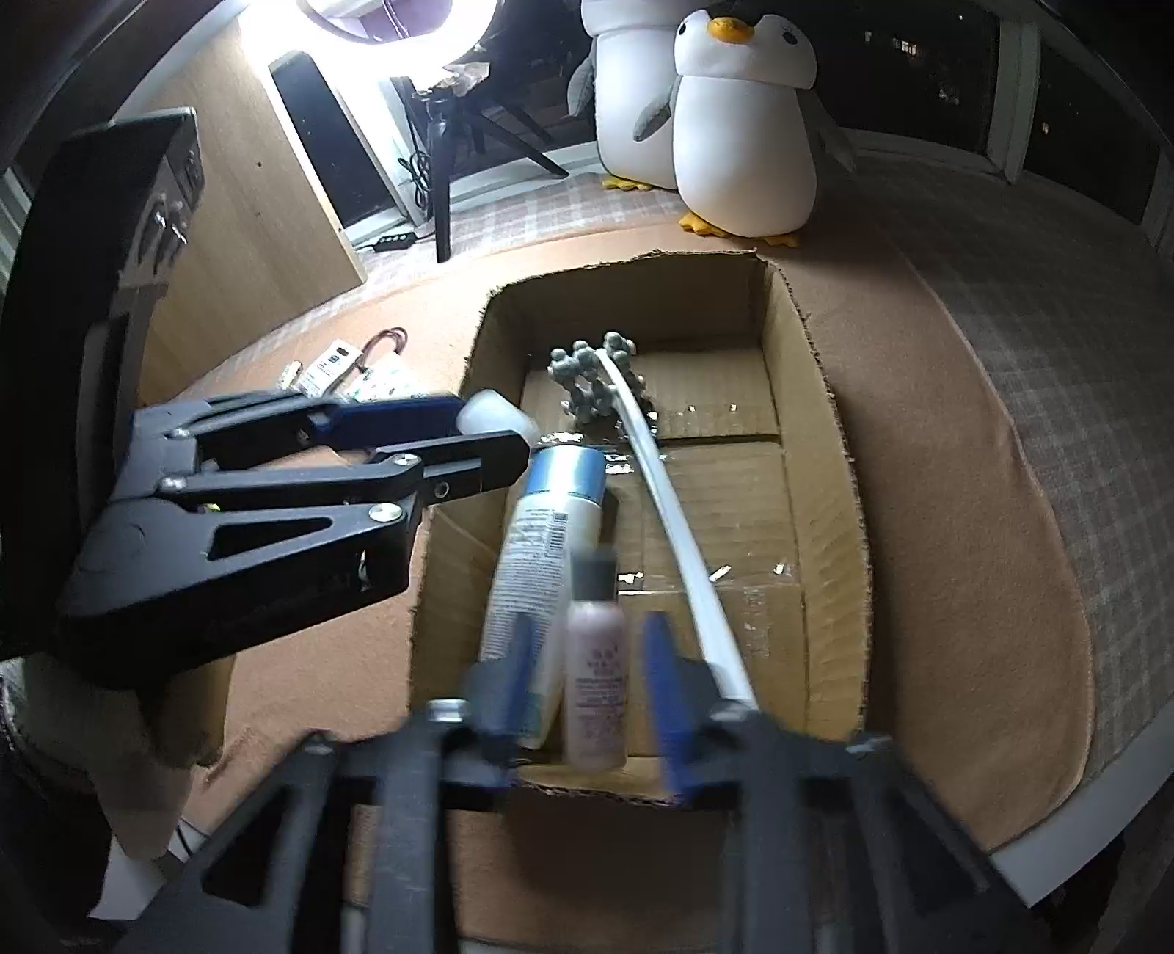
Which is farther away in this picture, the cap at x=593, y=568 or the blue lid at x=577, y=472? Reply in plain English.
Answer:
Given the cap at x=593, y=568 and the blue lid at x=577, y=472, the farther one from the lens is the blue lid.
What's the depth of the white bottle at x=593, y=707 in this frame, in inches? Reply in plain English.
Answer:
The estimated depth of the white bottle at x=593, y=707 from the camera is 4.3 in.
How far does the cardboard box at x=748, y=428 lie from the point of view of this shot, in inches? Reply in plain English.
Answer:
The range from the camera to the cardboard box at x=748, y=428 is 9.3 in.
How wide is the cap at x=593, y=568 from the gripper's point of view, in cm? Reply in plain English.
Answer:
The real-world width of the cap at x=593, y=568 is close to 1.2 cm.
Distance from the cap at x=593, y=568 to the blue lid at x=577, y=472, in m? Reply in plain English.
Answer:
The distance from the blue lid at x=577, y=472 to the cap at x=593, y=568 is 0.105 m.
